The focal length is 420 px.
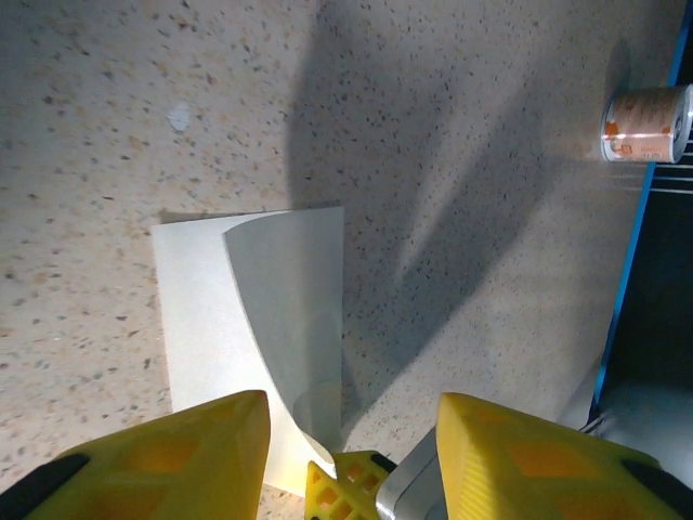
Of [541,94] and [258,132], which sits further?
[541,94]

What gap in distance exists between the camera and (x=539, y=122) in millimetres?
345

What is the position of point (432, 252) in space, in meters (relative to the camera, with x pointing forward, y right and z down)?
(0.278, 0.057, -0.004)

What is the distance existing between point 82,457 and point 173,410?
121mm

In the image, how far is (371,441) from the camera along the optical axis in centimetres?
27.4

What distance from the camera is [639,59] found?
478 mm

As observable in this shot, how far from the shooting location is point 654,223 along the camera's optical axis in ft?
2.114

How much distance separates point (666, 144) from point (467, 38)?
0.280 meters

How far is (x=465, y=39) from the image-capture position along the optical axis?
258mm

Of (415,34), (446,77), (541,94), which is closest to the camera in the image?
(415,34)

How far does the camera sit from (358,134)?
0.216m

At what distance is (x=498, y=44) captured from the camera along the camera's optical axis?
0.931 ft

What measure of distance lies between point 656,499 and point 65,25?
0.585 ft

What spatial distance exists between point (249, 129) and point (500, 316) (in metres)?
0.278

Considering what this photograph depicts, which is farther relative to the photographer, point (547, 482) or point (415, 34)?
point (415, 34)

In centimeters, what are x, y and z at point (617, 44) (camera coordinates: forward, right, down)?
(42.7, 27.8, -22.0)

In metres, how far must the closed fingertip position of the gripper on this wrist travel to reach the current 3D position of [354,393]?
0.166

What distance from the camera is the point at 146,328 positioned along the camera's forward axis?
6.37 inches

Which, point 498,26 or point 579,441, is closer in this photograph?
point 579,441

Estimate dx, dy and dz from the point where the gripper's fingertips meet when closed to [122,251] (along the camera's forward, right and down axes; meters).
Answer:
(0.058, -0.082, -0.037)

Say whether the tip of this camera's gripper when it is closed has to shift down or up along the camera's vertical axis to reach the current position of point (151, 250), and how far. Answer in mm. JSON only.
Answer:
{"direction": "up", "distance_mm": 37}

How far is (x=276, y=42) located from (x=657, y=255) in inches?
27.34

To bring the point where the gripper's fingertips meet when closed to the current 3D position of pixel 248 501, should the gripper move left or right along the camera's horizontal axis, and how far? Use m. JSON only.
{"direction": "left", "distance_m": 0.020}

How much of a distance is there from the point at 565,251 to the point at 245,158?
0.380 meters

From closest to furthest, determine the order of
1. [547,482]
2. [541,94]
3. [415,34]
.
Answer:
[547,482] < [415,34] < [541,94]

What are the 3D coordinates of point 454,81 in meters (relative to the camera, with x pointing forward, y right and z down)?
(0.259, 0.067, -0.110)

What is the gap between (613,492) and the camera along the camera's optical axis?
2.22 inches
